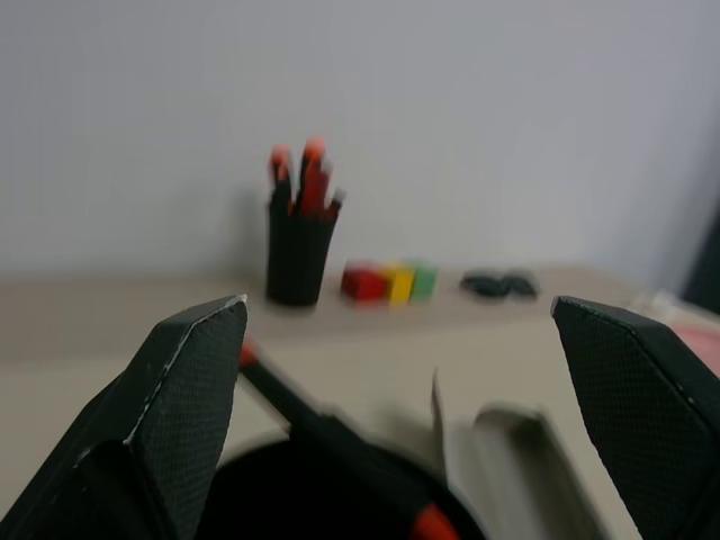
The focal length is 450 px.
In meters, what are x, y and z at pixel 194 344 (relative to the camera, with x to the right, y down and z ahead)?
(-0.027, 0.012, 0.074)

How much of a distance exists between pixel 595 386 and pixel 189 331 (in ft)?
0.247

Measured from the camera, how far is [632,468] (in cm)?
7.3

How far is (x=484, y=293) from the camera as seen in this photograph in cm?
65.1

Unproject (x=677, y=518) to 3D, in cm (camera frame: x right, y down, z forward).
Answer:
(4.6, 3.5, 6.3)

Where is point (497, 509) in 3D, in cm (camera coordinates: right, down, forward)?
(8.7, 14.8, 27.5)

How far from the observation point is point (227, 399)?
9.0 cm

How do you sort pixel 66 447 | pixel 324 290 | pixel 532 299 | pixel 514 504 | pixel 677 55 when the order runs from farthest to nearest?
pixel 677 55, pixel 532 299, pixel 324 290, pixel 514 504, pixel 66 447

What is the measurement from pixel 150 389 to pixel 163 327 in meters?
0.016

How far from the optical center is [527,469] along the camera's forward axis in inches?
12.26

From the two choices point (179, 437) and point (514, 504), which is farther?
point (514, 504)

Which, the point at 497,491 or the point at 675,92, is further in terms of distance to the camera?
the point at 675,92

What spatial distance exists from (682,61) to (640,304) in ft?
1.617

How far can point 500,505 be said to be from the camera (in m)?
0.279

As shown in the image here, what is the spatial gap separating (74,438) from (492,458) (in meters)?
0.313

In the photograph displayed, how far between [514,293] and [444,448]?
43.7 centimetres

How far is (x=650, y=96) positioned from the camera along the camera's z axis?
2.708 ft

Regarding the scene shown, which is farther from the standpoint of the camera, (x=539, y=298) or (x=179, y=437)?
(x=539, y=298)

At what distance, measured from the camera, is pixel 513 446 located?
332 millimetres

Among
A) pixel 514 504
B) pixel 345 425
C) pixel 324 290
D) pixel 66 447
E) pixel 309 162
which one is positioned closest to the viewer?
pixel 66 447

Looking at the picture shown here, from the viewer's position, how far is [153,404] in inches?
2.41

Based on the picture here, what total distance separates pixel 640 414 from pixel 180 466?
2.89 inches

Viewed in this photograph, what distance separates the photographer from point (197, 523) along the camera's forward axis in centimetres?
7.4
